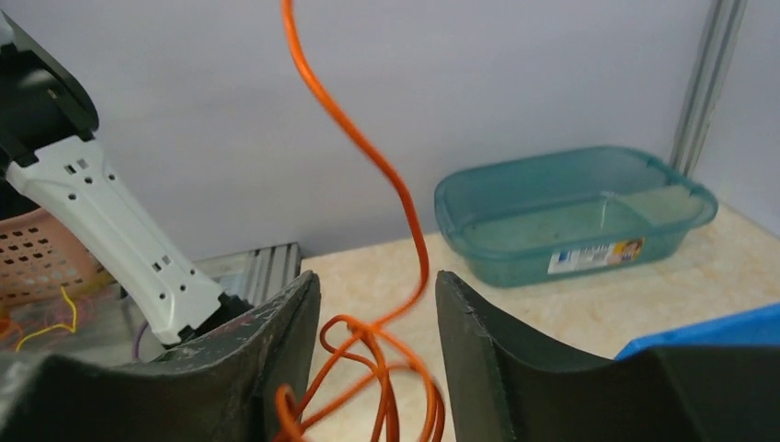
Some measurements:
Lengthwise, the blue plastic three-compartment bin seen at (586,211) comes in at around 37.1 cm.
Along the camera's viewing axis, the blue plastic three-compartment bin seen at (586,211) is 68.4 cm out.
